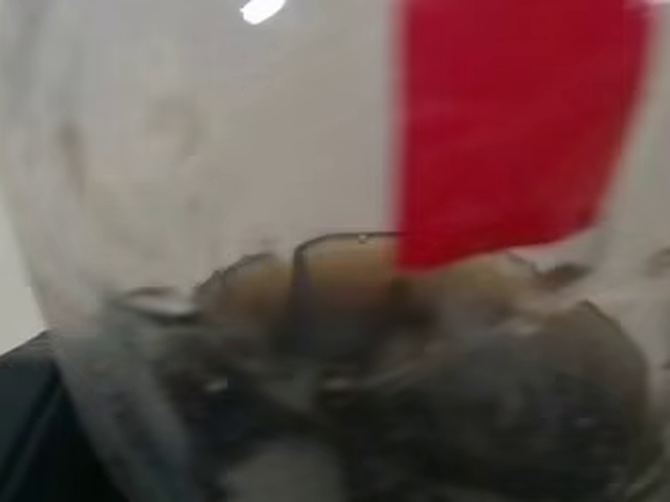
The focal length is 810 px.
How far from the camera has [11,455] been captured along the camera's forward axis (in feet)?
0.214

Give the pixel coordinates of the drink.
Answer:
(402, 400)

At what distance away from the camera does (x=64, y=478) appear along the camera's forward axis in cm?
7.1

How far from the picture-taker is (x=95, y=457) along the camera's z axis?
0.077m

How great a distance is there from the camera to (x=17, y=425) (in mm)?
68

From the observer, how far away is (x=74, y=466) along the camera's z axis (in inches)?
2.87
